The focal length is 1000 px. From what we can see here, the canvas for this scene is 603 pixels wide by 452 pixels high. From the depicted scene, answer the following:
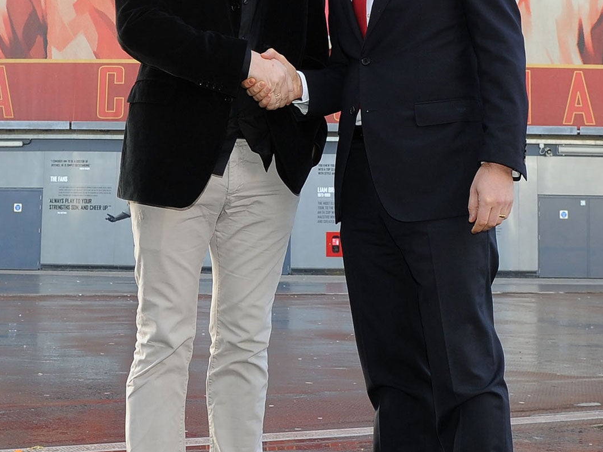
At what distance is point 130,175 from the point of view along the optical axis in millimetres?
2571

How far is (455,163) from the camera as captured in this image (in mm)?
2410

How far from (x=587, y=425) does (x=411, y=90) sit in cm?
255

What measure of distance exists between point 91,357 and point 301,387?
1921 millimetres

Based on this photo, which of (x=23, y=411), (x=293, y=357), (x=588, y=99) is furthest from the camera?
(x=588, y=99)

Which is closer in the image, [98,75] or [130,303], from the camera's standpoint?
[130,303]

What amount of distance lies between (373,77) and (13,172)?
73.3 ft

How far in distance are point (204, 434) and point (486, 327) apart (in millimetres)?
2189

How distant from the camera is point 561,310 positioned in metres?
11.7

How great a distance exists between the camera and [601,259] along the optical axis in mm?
22517

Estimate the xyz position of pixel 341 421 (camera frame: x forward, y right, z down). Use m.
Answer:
(4.59, 0.19, 0.89)

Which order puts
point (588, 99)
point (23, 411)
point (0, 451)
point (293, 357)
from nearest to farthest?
point (0, 451) → point (23, 411) → point (293, 357) → point (588, 99)

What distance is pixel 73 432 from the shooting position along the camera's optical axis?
170 inches

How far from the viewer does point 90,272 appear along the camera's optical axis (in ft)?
74.8

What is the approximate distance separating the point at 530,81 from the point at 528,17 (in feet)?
5.02

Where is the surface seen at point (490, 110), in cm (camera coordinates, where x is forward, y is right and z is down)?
(234, 45, -27)

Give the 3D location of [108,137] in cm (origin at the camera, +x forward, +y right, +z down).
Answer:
(2340, -447, -206)

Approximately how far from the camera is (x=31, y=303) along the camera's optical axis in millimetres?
12205

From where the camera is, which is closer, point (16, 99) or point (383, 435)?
point (383, 435)

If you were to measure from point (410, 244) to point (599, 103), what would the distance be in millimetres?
21427

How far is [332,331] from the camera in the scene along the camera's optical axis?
355 inches

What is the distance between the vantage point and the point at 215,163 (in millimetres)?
2524

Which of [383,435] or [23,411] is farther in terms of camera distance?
[23,411]
